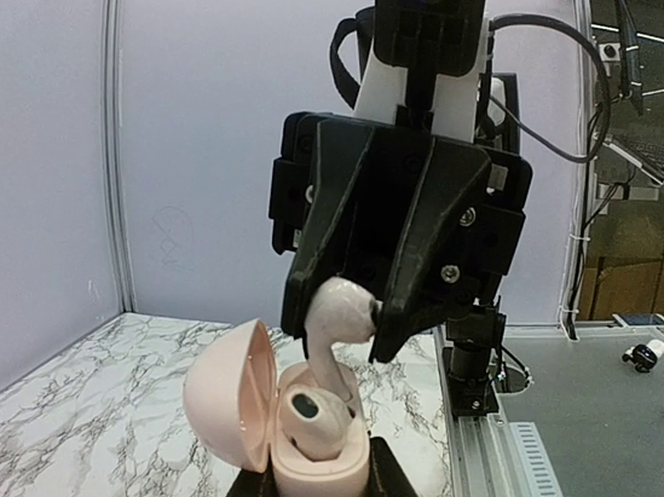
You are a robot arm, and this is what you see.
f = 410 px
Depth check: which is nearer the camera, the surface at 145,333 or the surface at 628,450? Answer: surface at 628,450
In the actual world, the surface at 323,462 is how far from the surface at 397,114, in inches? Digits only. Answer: 5.0
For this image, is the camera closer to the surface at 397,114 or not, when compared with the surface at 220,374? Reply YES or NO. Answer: NO
